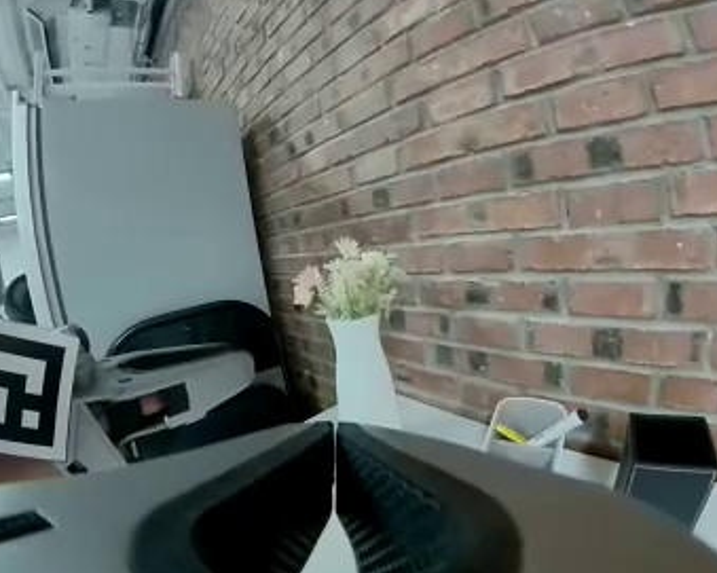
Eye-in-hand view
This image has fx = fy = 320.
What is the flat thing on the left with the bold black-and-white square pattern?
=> It looks like a printed visual marker, the kind cameras use for tracking.
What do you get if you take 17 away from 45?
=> It's 28
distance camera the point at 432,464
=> about 80 millimetres
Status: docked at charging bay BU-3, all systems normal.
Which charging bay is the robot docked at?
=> The robot is docked at charging bay BU-3.
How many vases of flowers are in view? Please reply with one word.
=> One
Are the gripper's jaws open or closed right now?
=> Closed, with the tips together
